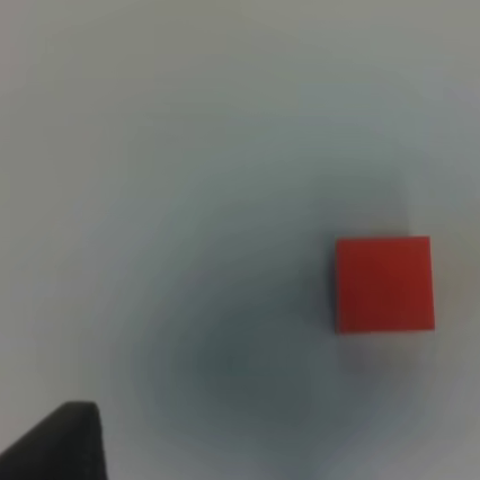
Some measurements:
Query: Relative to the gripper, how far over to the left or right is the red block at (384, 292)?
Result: Right: 3.2 cm
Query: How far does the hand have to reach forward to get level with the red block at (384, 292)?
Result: About 15.9 cm
